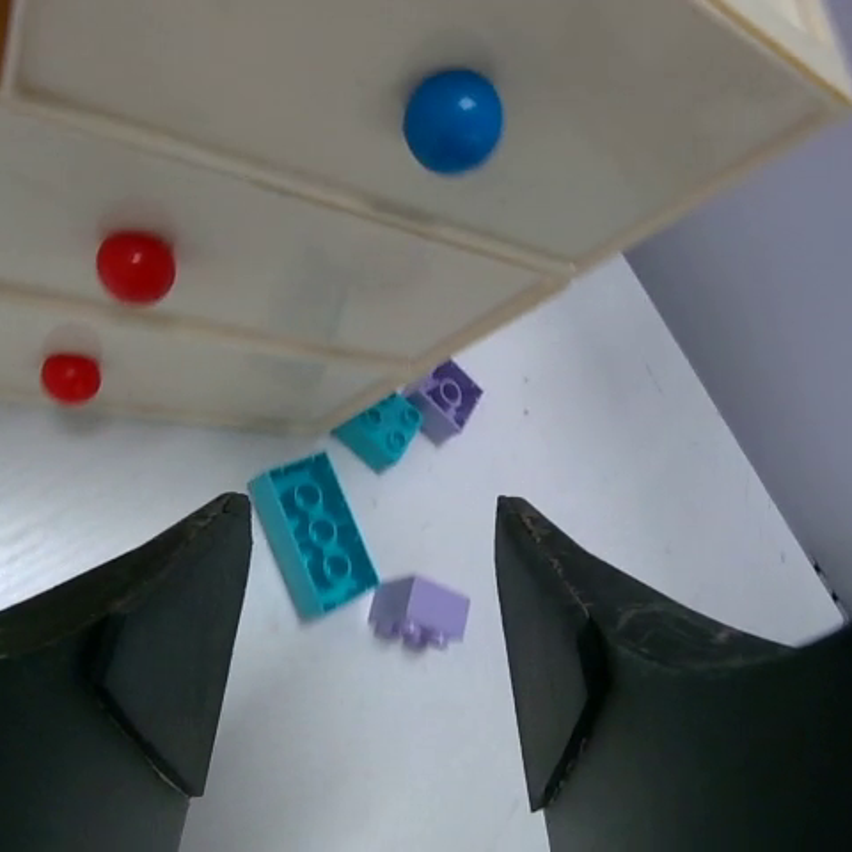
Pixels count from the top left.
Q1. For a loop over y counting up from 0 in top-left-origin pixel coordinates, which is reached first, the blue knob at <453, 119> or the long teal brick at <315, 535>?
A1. the blue knob

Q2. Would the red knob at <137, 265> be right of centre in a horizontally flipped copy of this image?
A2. yes

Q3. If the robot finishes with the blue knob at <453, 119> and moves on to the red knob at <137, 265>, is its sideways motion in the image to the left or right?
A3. left

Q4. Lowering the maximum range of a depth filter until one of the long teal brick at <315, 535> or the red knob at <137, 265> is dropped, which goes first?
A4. the long teal brick

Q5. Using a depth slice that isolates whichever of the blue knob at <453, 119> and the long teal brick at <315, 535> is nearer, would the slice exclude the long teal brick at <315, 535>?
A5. yes

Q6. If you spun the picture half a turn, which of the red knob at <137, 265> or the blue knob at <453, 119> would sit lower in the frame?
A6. the blue knob

